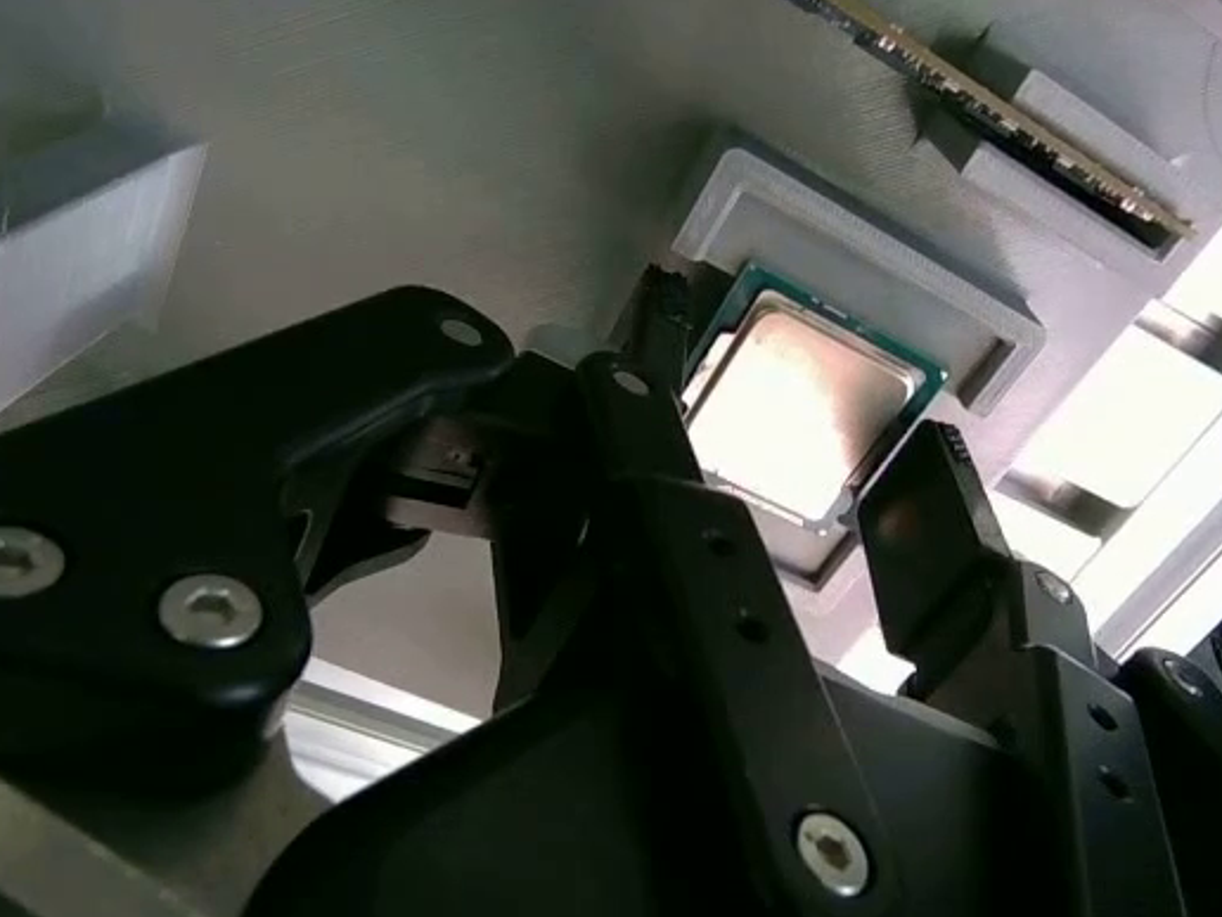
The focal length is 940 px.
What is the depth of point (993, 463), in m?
0.172
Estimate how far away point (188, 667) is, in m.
0.062
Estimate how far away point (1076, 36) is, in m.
0.134
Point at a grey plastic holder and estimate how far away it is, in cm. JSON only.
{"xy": [766, 212], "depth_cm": 13.6}
